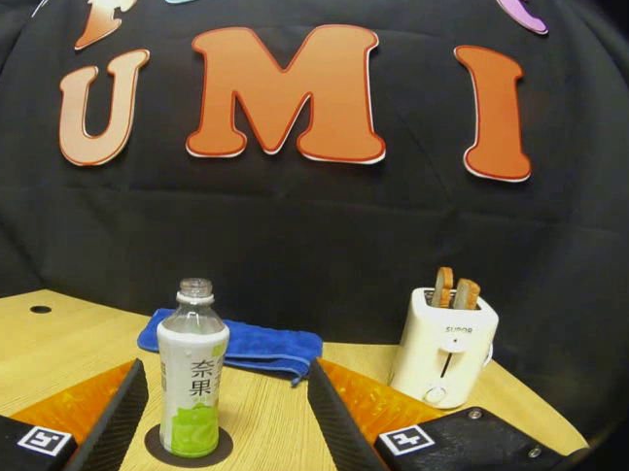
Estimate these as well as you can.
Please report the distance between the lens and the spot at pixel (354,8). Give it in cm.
about 46.5 centimetres

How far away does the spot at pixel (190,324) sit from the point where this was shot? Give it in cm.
about 20.0 centimetres

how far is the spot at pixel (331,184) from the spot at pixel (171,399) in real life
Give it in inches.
about 15.8 inches

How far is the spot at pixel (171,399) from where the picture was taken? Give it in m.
about 0.196 metres

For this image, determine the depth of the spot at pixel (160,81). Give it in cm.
about 48.8 centimetres

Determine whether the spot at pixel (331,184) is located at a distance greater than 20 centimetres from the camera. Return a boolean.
true

